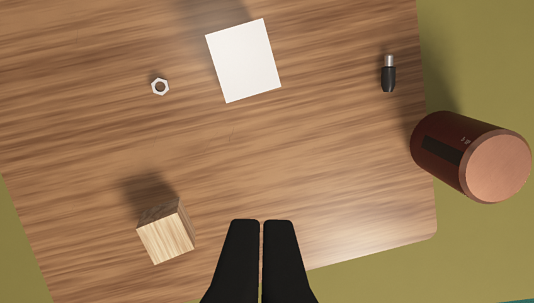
How far does the block at (244, 60) sit to either side of the jaws? I need it in meters.

Left by 0.019 m.

how far is pixel (48, 211) in front of gripper along the direction its pointing
I need it in meters.

About 0.319 m.

Q: how far are the fingertips from the can? I need it in meters.

About 0.343 m.

Should the jaws be shifted right to match up with the block at (166, 230)? Yes or no?

No.

How far does the TCP still need to travel forward to reach the level of the block at (166, 230)? I need it in meters.

About 0.291 m.

